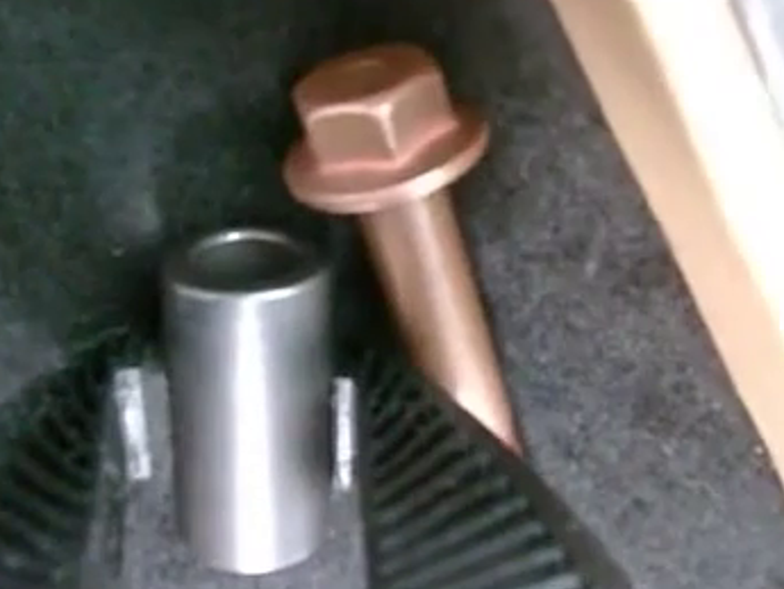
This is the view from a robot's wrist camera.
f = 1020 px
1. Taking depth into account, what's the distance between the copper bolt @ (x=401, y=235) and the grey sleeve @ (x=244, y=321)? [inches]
Just about 0.8 inches.
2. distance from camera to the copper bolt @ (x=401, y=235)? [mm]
The camera is 112 millimeters from the copper bolt @ (x=401, y=235).
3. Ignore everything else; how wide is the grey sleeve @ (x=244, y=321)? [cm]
Around 1.7 centimeters, I'd say.
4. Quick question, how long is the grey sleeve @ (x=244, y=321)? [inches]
1.5 inches end to end.
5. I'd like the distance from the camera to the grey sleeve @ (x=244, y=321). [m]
That's 0.104 meters.
